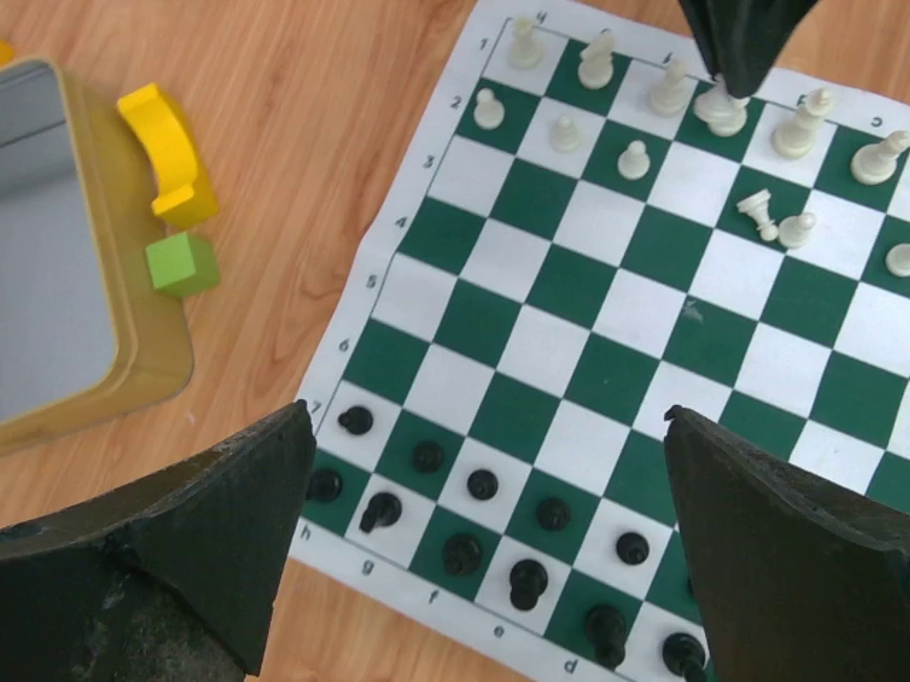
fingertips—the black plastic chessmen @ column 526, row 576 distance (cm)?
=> 17.3 cm away.
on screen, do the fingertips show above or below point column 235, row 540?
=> The fingertips appear above point column 235, row 540 in the image.
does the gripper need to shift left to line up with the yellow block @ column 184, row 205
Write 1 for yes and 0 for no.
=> 1
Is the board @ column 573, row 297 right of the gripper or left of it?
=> Looks like right.
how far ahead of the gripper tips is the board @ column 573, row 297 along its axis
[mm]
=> About 139 mm.
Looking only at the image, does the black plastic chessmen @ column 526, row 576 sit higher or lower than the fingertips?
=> The black plastic chessmen @ column 526, row 576 is lower in the image.
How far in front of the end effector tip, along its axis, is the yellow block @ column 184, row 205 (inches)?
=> 7.3 in ahead.
